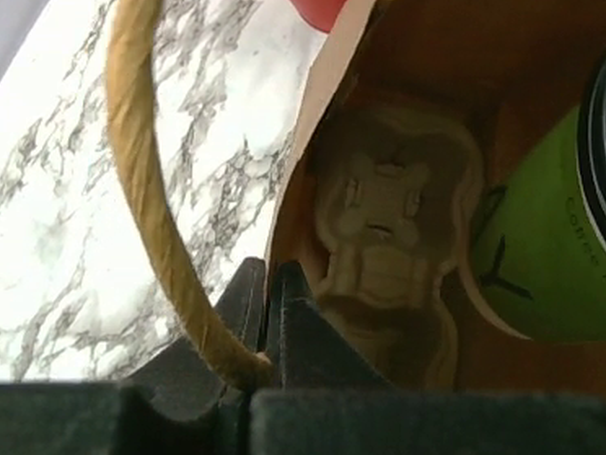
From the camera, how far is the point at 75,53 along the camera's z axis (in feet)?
1.987

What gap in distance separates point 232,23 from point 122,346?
286 millimetres

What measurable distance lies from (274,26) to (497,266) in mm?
362

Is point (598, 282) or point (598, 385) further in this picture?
point (598, 385)

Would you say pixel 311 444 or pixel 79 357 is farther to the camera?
pixel 79 357

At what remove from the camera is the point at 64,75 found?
605mm

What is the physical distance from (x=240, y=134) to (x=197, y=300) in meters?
0.467

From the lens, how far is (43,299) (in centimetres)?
56.3

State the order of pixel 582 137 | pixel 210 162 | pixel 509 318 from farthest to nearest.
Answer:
pixel 210 162 > pixel 509 318 > pixel 582 137

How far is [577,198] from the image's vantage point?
16.3cm

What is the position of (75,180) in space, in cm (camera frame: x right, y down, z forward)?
(-20.6, -4.3, 57.5)

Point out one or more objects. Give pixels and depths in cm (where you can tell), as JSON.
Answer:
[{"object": "pulp carrier", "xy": [386, 224]}, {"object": "small olive-green paper cup", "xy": [556, 258], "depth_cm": 18.2}, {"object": "twine handle", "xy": [142, 105]}]

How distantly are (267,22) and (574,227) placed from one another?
41.4 centimetres

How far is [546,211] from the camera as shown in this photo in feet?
0.604

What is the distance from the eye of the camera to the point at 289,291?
119mm

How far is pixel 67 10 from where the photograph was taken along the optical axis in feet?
2.035

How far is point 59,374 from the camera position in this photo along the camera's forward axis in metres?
0.542

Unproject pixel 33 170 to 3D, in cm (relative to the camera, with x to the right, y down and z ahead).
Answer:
(-25.4, -5.4, 59.7)
